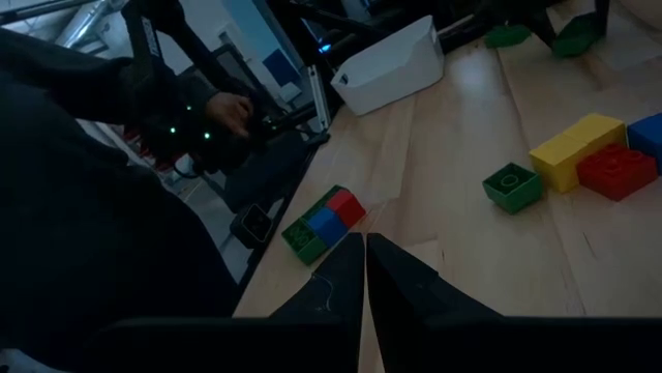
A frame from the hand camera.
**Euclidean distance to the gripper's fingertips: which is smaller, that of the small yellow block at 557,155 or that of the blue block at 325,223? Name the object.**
The small yellow block

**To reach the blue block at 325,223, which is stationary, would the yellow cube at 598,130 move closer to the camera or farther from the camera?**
Farther

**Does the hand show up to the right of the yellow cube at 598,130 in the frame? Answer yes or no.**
No

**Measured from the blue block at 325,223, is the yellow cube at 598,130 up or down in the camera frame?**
Up

